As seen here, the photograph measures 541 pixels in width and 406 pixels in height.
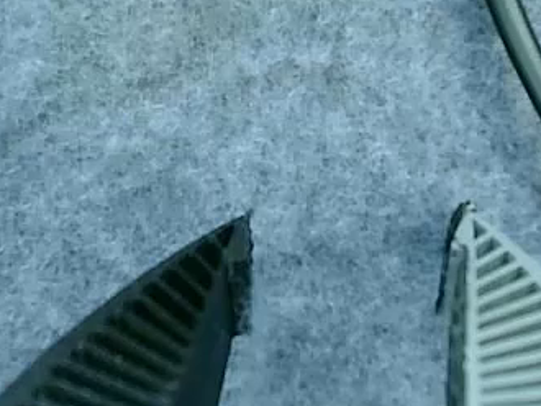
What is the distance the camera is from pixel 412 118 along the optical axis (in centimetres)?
12.3

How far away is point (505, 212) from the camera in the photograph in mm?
122

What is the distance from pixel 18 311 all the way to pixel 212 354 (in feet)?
0.156

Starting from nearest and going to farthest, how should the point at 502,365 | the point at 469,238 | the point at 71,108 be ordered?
1. the point at 502,365
2. the point at 469,238
3. the point at 71,108

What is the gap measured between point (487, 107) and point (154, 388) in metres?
0.068

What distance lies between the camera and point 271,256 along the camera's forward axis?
13.0 centimetres

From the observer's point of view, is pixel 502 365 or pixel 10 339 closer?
pixel 502 365

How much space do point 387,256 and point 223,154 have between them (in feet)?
0.109

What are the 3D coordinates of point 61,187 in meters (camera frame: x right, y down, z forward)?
(-0.038, -0.003, 0.136)

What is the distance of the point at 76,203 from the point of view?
136 mm

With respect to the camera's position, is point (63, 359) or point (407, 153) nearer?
point (63, 359)

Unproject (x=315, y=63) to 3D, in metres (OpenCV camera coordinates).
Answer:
(0.008, -0.024, 0.125)

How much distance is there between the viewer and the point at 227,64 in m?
0.128

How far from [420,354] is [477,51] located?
0.051 metres

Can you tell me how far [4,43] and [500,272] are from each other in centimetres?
9.6

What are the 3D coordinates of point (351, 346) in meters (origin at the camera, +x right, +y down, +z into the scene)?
(0.014, 0.024, 0.128)

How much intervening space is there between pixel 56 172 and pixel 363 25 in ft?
0.200

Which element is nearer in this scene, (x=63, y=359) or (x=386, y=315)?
(x=63, y=359)

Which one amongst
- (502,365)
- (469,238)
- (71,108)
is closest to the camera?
(502,365)

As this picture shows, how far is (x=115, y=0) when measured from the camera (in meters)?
0.131

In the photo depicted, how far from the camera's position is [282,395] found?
131 millimetres

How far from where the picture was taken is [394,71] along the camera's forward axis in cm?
12.3

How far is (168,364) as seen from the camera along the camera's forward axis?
97 mm
